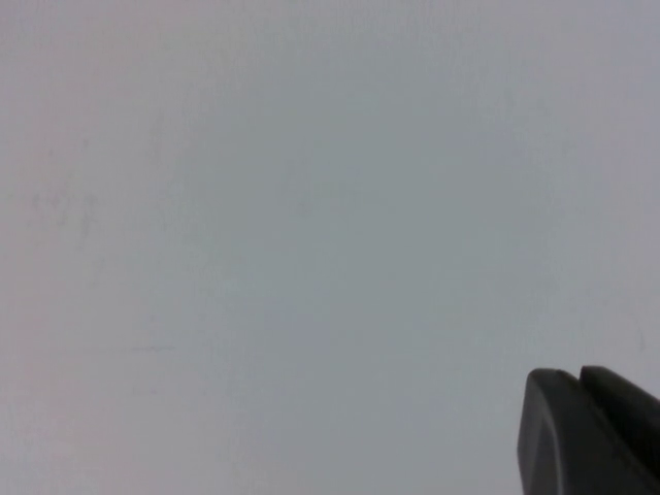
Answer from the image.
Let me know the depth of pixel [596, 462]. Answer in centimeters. Approx. 7.9cm.
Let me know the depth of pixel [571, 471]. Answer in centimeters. Approx. 7.7cm.
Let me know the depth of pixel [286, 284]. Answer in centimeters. Approx. 44.4cm.
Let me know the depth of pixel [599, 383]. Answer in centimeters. Approx. 10.5cm.
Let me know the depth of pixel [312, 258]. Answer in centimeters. Approx. 44.4cm.
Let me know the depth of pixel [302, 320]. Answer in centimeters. Approx. 44.4cm.
